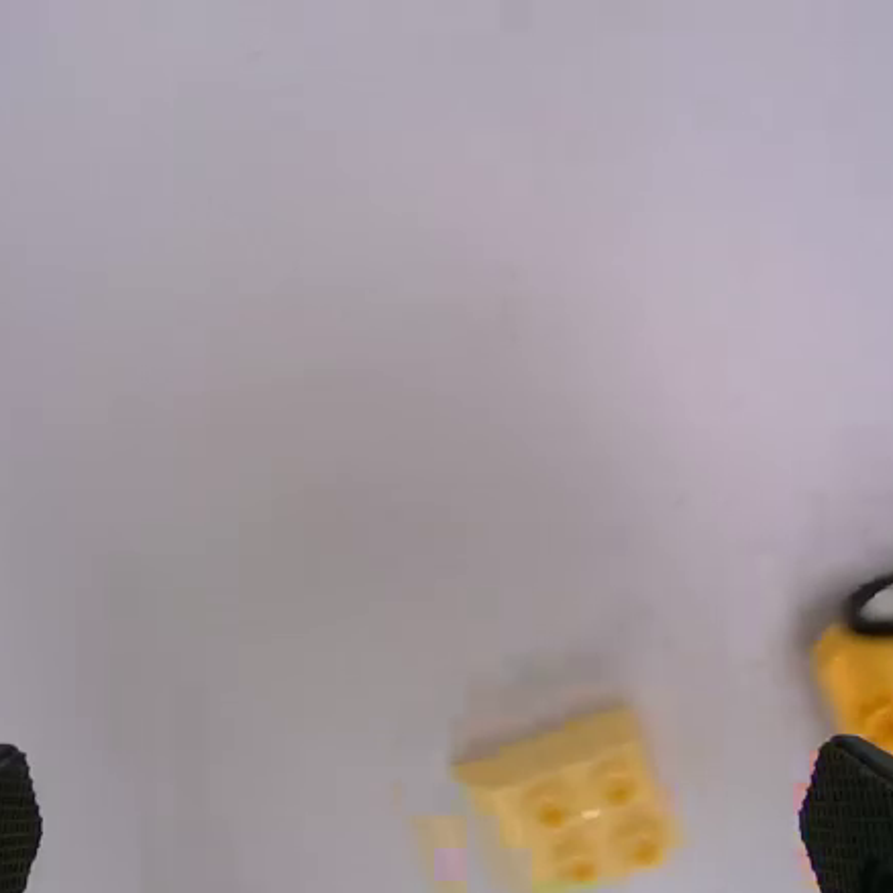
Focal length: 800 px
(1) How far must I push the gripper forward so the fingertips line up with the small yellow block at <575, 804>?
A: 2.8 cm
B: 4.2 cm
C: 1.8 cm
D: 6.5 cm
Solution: D: 6.5 cm
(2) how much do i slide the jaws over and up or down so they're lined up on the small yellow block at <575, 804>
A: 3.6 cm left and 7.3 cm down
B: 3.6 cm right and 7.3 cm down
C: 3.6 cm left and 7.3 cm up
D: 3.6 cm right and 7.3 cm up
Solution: B: 3.6 cm right and 7.3 cm down
